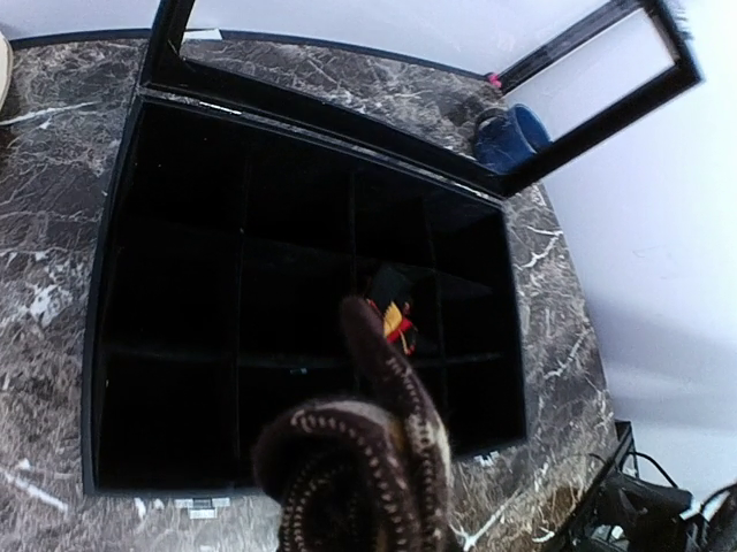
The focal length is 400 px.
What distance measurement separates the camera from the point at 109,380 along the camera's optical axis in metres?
0.223

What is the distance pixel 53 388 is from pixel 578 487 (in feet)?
2.170

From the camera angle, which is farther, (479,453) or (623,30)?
(623,30)

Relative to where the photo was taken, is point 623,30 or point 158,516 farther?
point 623,30

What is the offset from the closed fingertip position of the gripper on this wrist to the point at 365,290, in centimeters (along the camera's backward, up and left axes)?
(-20.9, 4.4, -0.3)

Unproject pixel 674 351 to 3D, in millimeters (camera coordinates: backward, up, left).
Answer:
(-549, -134, -571)

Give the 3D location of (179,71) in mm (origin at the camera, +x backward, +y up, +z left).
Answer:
(-216, 134, 117)

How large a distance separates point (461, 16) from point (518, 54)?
217mm

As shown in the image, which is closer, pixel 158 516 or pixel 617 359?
pixel 158 516

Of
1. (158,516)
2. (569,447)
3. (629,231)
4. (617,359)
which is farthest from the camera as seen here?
(617,359)

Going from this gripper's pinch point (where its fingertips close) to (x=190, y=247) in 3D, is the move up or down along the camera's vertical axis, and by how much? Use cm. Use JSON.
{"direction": "up", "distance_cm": 7.3}

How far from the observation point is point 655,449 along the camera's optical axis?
1.915ft

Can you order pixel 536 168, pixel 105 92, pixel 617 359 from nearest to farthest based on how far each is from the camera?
pixel 105 92
pixel 536 168
pixel 617 359

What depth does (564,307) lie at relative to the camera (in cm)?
56.4

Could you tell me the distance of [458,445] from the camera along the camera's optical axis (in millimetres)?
296

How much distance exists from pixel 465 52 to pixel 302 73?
0.334 m

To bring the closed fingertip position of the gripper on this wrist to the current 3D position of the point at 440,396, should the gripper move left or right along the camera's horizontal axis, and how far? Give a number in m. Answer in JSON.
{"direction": "right", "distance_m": 0.064}

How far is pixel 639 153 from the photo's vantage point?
0.546m

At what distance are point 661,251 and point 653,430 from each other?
35.4 cm

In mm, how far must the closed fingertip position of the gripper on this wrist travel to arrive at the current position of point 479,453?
233

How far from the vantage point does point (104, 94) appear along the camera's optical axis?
0.267 m

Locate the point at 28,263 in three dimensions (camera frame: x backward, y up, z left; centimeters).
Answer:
(-21.1, 0.9, 23.3)

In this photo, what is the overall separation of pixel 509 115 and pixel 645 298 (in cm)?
42.6

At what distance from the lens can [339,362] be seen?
267mm

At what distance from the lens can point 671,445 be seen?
556mm

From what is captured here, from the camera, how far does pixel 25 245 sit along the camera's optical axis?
212 millimetres

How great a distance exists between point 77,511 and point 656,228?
83.2 cm
